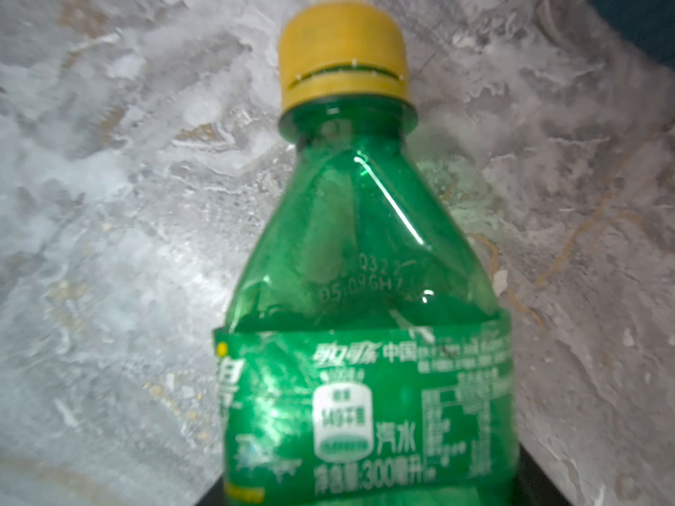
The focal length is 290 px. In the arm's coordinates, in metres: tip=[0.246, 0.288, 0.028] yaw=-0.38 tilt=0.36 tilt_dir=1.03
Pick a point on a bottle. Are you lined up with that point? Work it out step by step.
Bottle: pixel (322, 455)
Going straight down, the gripper lands at: (375, 390)
Gap right in the picture ~ -0.012 m
Gap up in the picture ~ 0.021 m, ignoring height (the point only appears below the landing spot because of the viewpoint)
Picture right, in the arm's axes = (cos(yaw), sin(yaw)) = (cos(-0.38), sin(-0.38)) = (0.929, -0.371)
Picture up, in the arm's axes = (-sin(yaw), cos(yaw)) = (0.371, 0.929)
Move = gap right * picture right + gap up * picture up = -0.012 * (0.929, -0.371) + 0.021 * (0.371, 0.929) = (-0.003, 0.024) m
Goal = tip + move = (0.246, 0.288) + (-0.003, 0.024) = (0.243, 0.312) m
Distance to move = sqrt((-0.003)**2 + 0.024**2) = 0.024 m
Lined up (within 0.02 m)? 0.024 >= 0.02, so no
